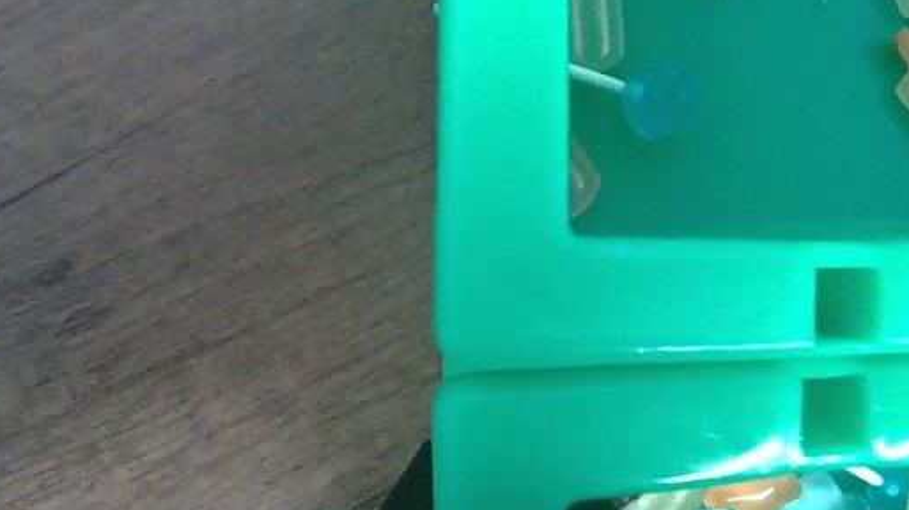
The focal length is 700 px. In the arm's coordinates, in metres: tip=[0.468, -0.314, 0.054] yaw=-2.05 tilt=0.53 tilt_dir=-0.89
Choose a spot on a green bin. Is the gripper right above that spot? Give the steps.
Green bin: at (505, 305)
Going straight down, the gripper lands at: (452, 413)
Gap right in the picture ≈ -0.008 m (measured in the arm's xy plane; from this camera angle, the point appears right of the landing spot)
Gap up in the picture ≈ 0.026 m
Picture right, in the arm's axes = (cos(yaw), sin(yaw)) = (cos(-2.05), sin(-2.05)) = (-0.461, -0.887)
Picture up, in the arm's axes = (-sin(yaw), cos(yaw)) = (0.887, -0.461)
Move = gap right × picture right + gap up × picture up = -0.008 × (-0.461, -0.887) + 0.026 × (0.887, -0.461) = (0.027, -0.005) m
New position = tip + move = (0.468, -0.314) + (0.027, -0.005) = (0.495, -0.319) m
Length of the move = √(0.027² + (-0.005)²) = 0.027 m
Lined up (within 0.02 m)? 0.027 ≥ 0.02, so no
